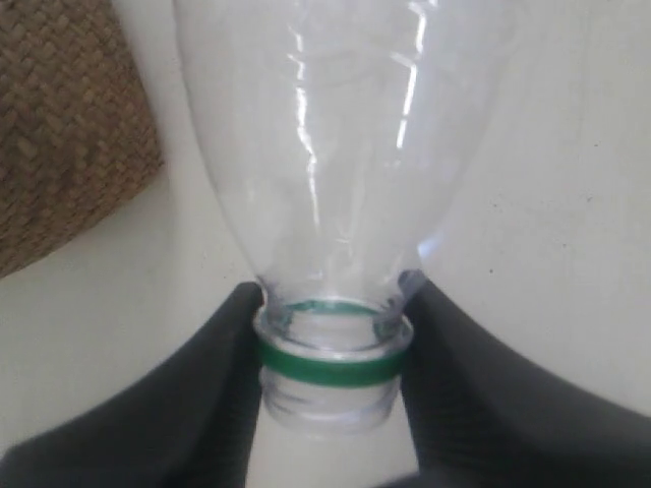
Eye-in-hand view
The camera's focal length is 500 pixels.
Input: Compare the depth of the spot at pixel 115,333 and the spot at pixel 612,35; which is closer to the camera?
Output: Pretty sure it's the spot at pixel 612,35.
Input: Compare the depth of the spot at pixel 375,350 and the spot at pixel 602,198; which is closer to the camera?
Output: Pretty sure it's the spot at pixel 375,350.
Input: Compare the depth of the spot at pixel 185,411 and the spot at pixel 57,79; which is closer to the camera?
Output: Pretty sure it's the spot at pixel 185,411.
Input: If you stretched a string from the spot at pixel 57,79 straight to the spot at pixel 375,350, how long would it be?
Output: ~180 millimeters
